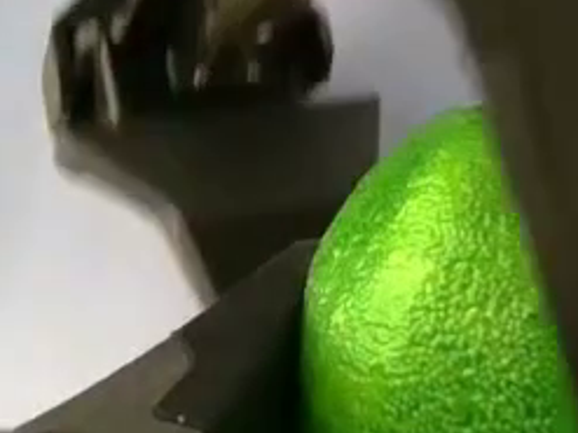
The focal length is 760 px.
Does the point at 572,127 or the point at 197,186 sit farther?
the point at 197,186

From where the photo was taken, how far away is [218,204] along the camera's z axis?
0.481ft

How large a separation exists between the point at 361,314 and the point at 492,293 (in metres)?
0.014

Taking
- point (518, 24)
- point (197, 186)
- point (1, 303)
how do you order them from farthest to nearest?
point (1, 303) → point (197, 186) → point (518, 24)

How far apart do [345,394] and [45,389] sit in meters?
0.168

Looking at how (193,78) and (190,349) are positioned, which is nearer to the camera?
(190,349)

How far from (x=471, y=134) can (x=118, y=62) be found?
9.1cm

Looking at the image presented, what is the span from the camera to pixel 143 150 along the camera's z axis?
0.484ft

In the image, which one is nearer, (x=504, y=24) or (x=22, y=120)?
(x=504, y=24)

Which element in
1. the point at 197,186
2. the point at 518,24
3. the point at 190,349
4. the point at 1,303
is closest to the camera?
the point at 518,24

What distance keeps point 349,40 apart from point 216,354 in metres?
0.135

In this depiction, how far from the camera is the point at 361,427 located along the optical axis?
0.247 ft

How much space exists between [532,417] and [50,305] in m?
0.186

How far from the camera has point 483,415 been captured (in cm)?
6.9

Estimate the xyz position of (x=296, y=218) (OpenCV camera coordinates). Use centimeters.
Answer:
(0.2, 0.0, 15.0)

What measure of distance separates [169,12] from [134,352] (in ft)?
0.345

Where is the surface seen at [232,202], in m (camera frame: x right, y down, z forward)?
(-0.010, -0.003, 0.148)

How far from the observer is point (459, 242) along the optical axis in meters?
0.072

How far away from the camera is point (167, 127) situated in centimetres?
15.1

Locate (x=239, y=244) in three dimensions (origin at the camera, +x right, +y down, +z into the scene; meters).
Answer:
(-0.009, 0.005, 0.146)

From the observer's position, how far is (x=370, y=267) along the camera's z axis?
7.7 centimetres

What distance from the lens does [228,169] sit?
0.150 metres

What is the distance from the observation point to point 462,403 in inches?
2.74
